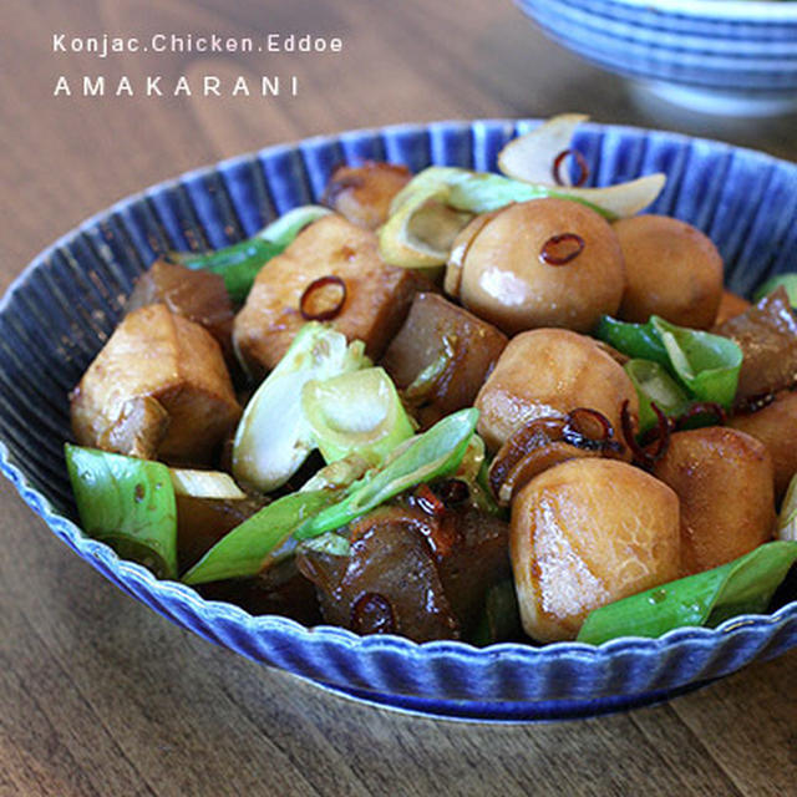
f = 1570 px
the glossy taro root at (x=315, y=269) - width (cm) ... 4.1
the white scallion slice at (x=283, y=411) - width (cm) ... 1.4
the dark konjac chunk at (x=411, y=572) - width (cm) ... 2.5
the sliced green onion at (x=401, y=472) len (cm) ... 4.1
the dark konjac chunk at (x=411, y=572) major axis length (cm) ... 3.6
